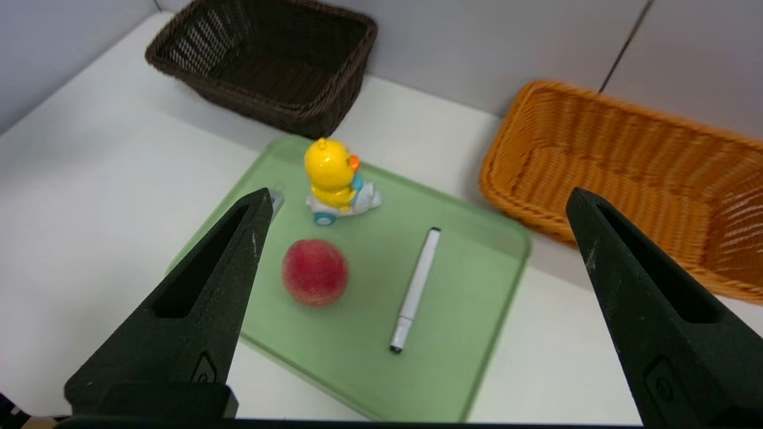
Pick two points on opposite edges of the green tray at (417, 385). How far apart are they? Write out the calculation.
Actual size ≈ 27.2 cm
Opposite edges: (305, 377), (386, 171)
Apparent size = √((386 - 305)² + (377 - 171)²) = 221 px
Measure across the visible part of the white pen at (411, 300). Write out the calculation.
Actual size ≈ 15.2 cm
Opposite edges: (394, 353), (436, 227)
Apparent size = √((436 - 394)² + (353 - 227)²) = 133 px
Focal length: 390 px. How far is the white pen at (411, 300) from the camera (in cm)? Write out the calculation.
Distance from the camera = focal length × actual size / apparent size = 390 × 15.2 / 133 = 44.6 cm
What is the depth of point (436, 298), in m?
0.438
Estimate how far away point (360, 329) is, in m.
0.427
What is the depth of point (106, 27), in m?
0.699
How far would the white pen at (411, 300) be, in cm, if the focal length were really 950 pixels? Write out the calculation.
Distance from the camera = focal length × actual size / apparent size = 950 × 15.2 / 133 = 108.6 cm
